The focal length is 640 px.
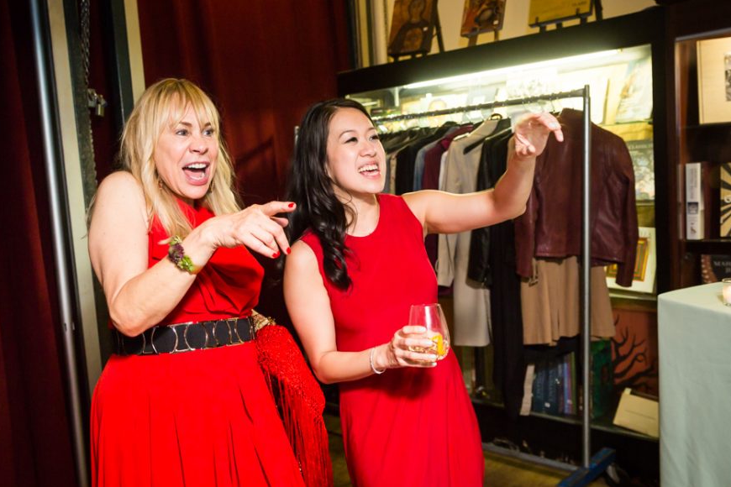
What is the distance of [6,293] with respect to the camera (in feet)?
7.46

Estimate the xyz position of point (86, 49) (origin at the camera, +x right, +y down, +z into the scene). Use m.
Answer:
(-0.88, -0.62, 2.00)

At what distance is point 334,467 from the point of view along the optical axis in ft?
10.8

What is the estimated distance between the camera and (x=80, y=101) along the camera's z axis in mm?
1893

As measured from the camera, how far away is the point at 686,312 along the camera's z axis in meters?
1.57

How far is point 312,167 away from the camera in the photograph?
1730 millimetres

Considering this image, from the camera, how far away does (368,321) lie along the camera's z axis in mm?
1625

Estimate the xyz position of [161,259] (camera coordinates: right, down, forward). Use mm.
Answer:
(-415, 33, 1293)

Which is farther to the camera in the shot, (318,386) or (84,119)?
(84,119)

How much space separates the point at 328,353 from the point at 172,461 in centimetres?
43

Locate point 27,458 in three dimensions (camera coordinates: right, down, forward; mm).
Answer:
(-1234, 786, 2315)

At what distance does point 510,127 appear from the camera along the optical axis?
10.0 feet

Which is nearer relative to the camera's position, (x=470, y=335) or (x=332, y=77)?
(x=470, y=335)

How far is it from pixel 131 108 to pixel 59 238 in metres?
0.86

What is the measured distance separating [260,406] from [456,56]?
2.35 m

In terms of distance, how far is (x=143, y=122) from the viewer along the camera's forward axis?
1458 mm

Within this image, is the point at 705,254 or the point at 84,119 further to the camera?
the point at 705,254

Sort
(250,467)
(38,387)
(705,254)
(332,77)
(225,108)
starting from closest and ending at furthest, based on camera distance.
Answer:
1. (250,467)
2. (38,387)
3. (705,254)
4. (225,108)
5. (332,77)

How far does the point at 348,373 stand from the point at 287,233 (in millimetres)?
503

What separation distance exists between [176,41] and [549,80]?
6.07 feet

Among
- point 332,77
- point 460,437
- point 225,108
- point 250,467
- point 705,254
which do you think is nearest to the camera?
point 250,467

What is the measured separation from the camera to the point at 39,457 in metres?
2.35

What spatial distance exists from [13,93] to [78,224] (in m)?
0.55
